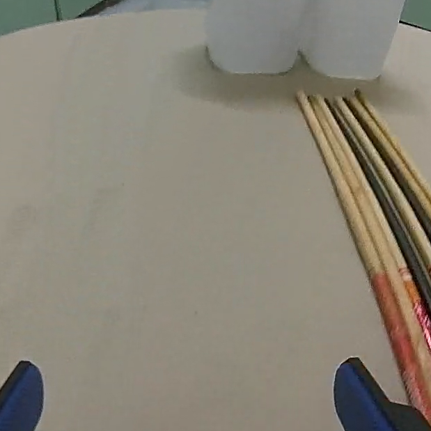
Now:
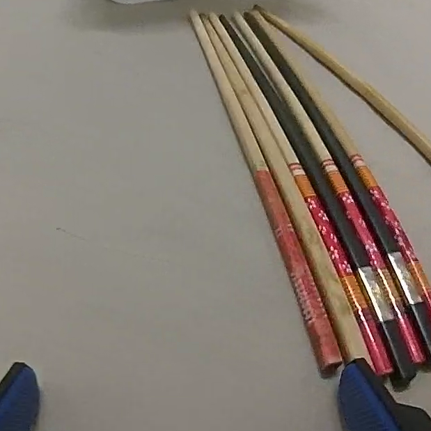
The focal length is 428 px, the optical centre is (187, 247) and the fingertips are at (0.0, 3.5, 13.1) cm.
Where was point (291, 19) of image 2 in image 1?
[385, 108]
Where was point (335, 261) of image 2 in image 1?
out of view
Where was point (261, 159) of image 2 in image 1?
[378, 262]
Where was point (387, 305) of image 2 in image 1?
out of view
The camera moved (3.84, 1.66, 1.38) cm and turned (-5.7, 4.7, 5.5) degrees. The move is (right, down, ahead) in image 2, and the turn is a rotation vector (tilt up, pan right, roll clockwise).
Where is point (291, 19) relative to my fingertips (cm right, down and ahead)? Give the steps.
Same point in image 1: (385, 108)
Lens distortion: too large to triangulate
Depth ≈ 25.2 cm
Right of the camera ≈ 7.0 cm
Down from the camera ≈ -15.3 cm
Offset = (right, down, depth) - fingertips = (7.0, -15.3, 25.2) - (0.0, 3.5, 13.1) = (7.0, -18.8, 12.1) cm
Is that point where the fingertips would close? no
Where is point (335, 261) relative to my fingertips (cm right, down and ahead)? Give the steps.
Same point in image 1: out of view, so can't triangulate
Depth ≈ 13.9 cm
Right of the camera ≈ 5.0 cm
Down from the camera ≈ 0.5 cm
Offset = (right, down, depth) - fingertips = (5.0, 0.5, 13.9) - (0.0, 3.5, 13.1) = (5.0, -3.0, 0.8) cm
Is that point where the fingertips would close? no
